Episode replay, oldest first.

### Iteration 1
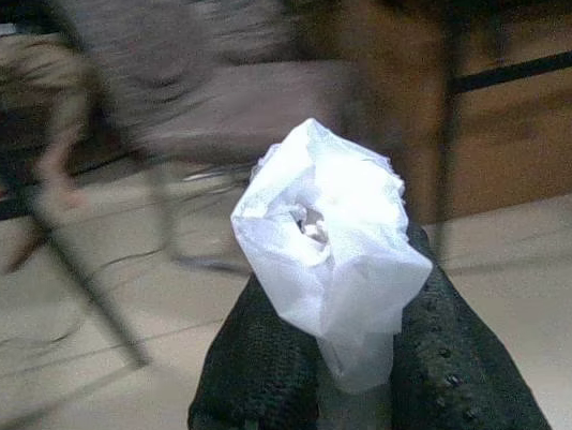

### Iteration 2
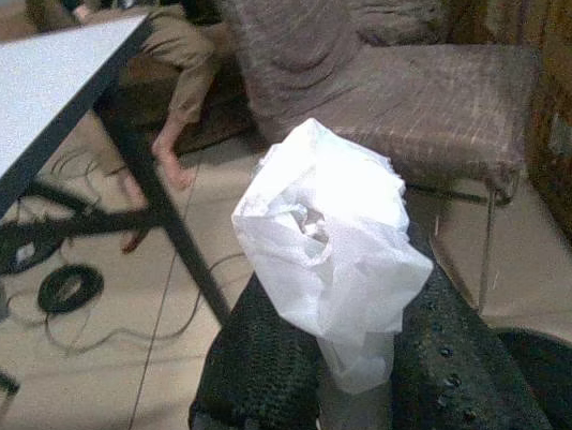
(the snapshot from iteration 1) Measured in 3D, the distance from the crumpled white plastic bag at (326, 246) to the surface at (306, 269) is 0.005 meters.
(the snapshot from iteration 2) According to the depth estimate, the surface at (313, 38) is 0.828 meters from the camera.
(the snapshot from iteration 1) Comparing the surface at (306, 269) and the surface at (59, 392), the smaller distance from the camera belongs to the surface at (306, 269).
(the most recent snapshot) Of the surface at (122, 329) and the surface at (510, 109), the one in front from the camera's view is the surface at (510, 109).
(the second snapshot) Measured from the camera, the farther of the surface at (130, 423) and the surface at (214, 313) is the surface at (130, 423).
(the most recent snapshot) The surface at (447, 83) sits 0.767 meters from the camera.
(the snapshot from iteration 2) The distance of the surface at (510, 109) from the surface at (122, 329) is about 0.914 meters.
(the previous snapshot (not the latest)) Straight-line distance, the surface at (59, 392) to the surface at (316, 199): 1.055 meters.
